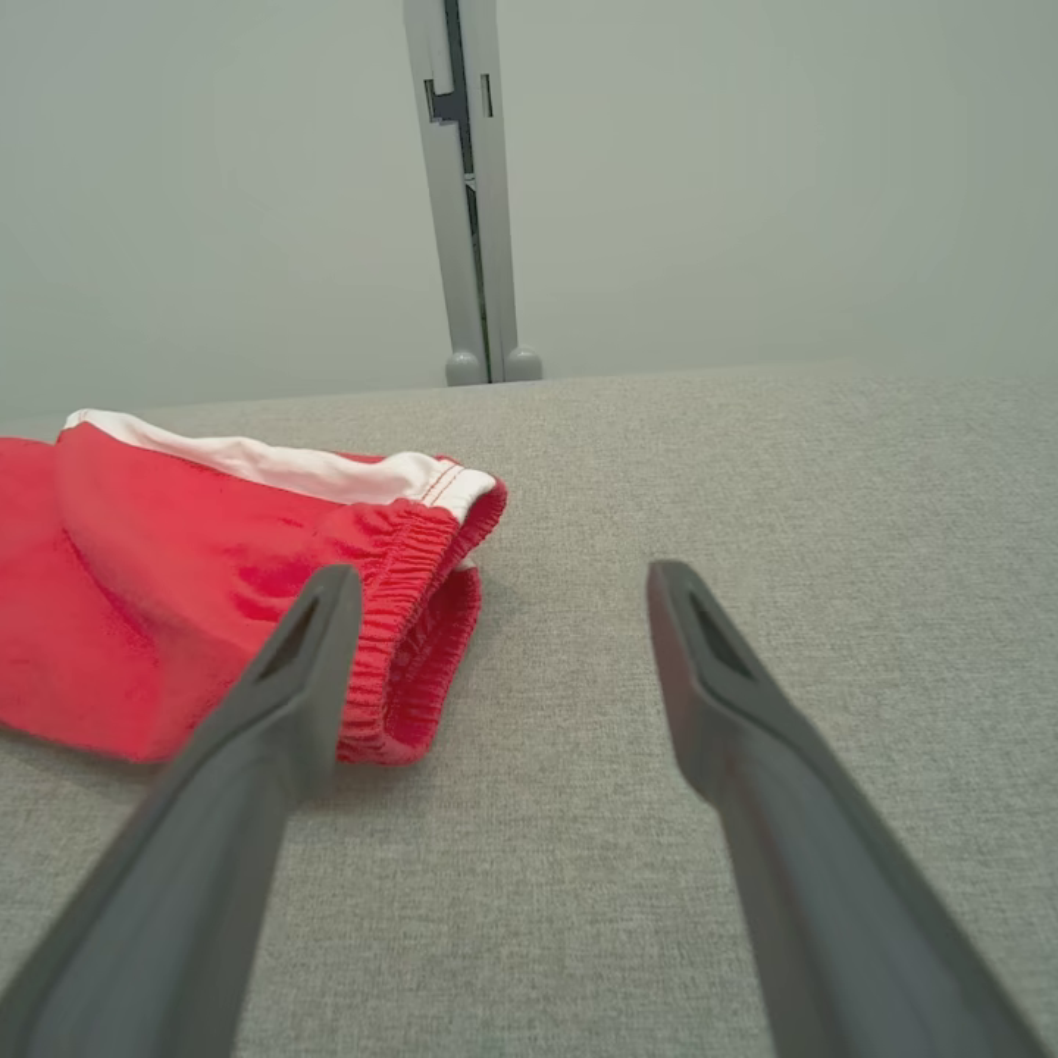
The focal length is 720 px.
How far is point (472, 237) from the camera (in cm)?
75.2
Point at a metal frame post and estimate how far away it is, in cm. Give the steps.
Position in the image: (465, 193)
Endpoints: (429, 195), (507, 185)
Span in the image = √((507 − 429)² + (195 − 185)²) = 79 px
Real span ≈ 7.8 cm
Distance from the camera = focal length × real span ÷ span in the image = 720 × 7.8 ÷ 79 = 71.1 cm
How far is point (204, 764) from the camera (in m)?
0.07
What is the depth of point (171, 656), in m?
0.23
